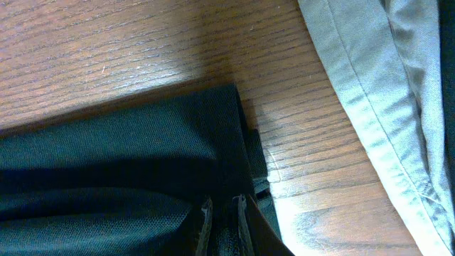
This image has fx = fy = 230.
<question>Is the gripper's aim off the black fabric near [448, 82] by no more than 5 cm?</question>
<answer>No.</answer>
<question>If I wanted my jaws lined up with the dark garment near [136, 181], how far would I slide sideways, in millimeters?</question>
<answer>54 mm to the left.</answer>
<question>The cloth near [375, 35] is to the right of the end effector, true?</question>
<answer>Yes.</answer>
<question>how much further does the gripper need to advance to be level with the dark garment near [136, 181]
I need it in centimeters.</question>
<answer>Around 4.1 cm.</answer>
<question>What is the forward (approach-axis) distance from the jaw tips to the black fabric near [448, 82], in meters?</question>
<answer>Around 0.027 m.</answer>
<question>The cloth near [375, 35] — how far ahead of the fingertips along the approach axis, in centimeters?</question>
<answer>Around 4.7 cm.</answer>
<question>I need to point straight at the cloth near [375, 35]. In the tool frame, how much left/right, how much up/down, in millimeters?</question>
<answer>72 mm to the right, 65 mm up.</answer>
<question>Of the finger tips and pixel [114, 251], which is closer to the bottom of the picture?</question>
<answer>Pixel [114, 251].</answer>
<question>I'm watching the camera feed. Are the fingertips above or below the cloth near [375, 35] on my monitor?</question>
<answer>Below.</answer>
